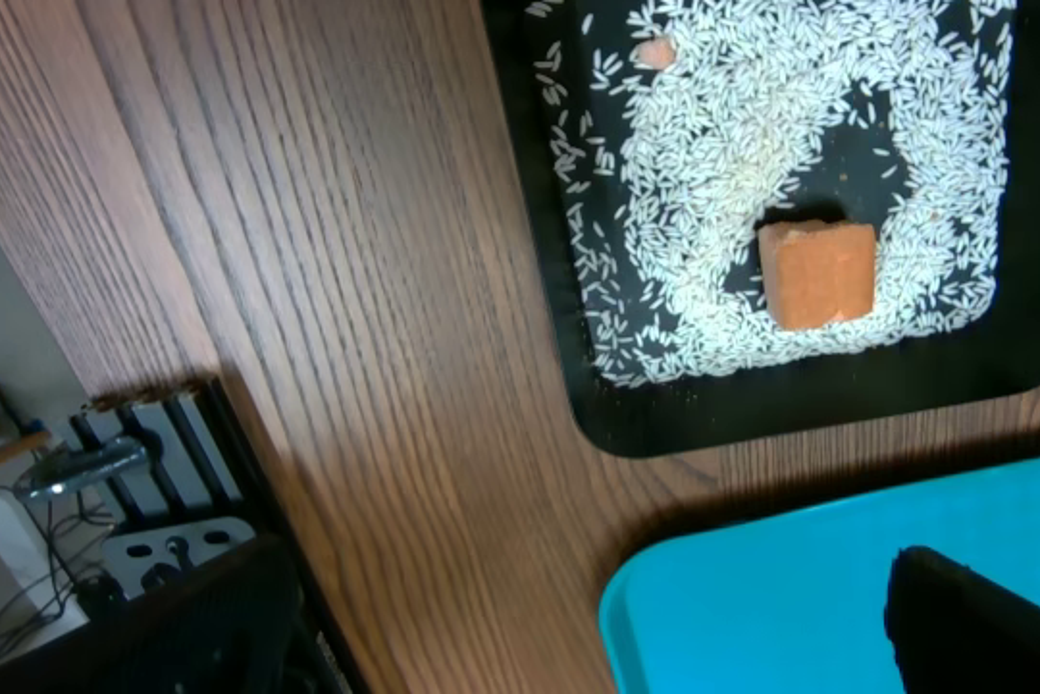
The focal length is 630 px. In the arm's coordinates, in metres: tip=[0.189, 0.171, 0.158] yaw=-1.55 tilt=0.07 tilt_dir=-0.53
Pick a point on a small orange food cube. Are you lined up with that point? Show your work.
Small orange food cube: at (815, 253)
Going straight down, the gripper lands at: (576, 276)
Error right in the picture ≈ 0.084 m
Error up in the picture ≈ 0.015 m
Picture right, in the arm's axes = (cos(yaw), sin(yaw)) = (cos(-1.55), sin(-1.55)) = (0.021, -1.000)
Picture up, in the arm's axes = (-sin(yaw), cos(yaw)) = (1.000, 0.021)
Move = error right × picture right + error up × picture up = 0.084 × (0.021, -1.000) + 0.015 × (1.000, 0.021) = (0.017, -0.084) m
New position = tip + move = (0.189, 0.171) + (0.017, -0.084) = (0.206, 0.087) m
Length of the move = √(0.017² + (-0.084)²) = 0.086 m
Lined up (within 0.02 m)? 0.086 ≥ 0.02, so no
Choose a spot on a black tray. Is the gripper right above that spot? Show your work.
Black tray: at (990, 359)
Going straight down, the gripper lands at: (576, 276)
Error right in the picture ≈ 0.174 m
Error up in the picture ≈ -0.035 m
Picture right, in the arm's axes = (cos(yaw), sin(yaw)) = (cos(-1.55), sin(-1.55)) = (0.021, -1.000)
Picture up, in the arm's axes = (-sin(yaw), cos(yaw)) = (1.000, 0.021)
Move = error right × picture right + error up × picture up = 0.174 × (0.021, -1.000) + (-0.035) × (1.000, 0.021) = (-0.031, -0.175) m
New position = tip + move = (0.189, 0.171) + (-0.031, -0.175) = (0.158, -0.004) m
Length of the move = √((-0.031)² + (-0.175)²) = 0.178 m
Lined up (within 0.02 m)? 0.178 ≥ 0.02, so no
